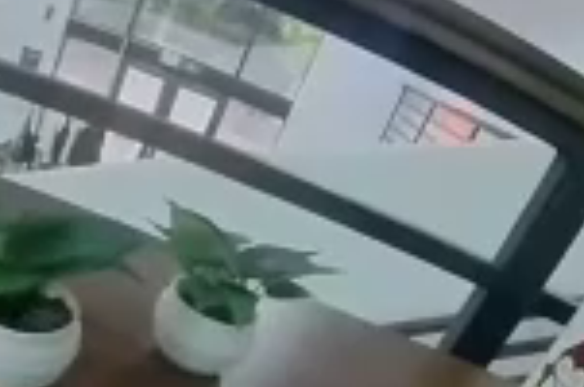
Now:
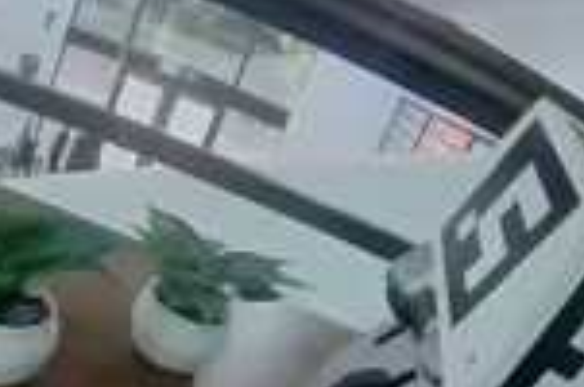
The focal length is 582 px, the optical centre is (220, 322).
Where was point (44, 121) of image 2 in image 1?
[47, 114]
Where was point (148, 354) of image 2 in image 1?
[173, 356]
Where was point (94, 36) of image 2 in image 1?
[94, 28]
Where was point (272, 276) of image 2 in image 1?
[301, 270]
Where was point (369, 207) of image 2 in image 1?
[384, 198]
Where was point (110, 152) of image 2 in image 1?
[112, 144]
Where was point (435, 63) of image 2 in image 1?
[449, 48]
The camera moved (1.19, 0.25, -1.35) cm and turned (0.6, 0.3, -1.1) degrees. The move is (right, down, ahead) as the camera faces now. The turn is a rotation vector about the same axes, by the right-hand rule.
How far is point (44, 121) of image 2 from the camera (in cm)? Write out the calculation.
Match in image 1: (47, 114)
Lens distortion: too large to triangulate
Depth by eye ≈ 61.1 cm
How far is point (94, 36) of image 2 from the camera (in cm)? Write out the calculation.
Match in image 1: (94, 28)
Lens distortion: too large to triangulate
Depth by eye ≈ 60.5 cm
